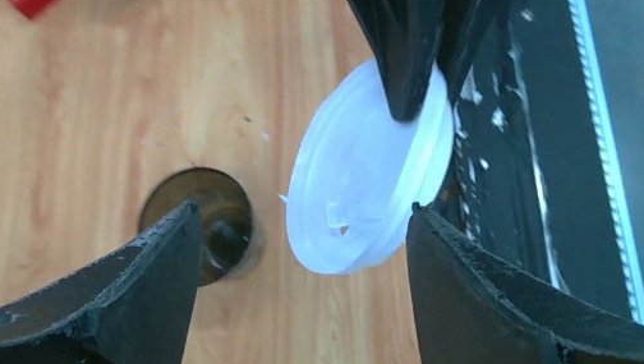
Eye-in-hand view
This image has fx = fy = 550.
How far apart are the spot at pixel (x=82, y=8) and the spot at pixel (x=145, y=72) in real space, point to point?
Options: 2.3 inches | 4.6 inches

4.6 inches

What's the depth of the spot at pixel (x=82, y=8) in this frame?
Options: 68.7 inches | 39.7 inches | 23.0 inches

23.0 inches

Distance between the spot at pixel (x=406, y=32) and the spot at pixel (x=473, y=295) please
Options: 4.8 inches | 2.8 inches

4.8 inches

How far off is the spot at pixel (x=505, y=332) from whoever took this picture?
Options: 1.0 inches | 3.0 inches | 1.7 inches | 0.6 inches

3.0 inches

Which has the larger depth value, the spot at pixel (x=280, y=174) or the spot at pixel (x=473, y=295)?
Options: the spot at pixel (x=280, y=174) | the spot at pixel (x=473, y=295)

the spot at pixel (x=280, y=174)

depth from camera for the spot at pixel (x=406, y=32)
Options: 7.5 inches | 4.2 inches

7.5 inches

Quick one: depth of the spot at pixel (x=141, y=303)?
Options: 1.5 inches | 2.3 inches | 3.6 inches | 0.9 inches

3.6 inches

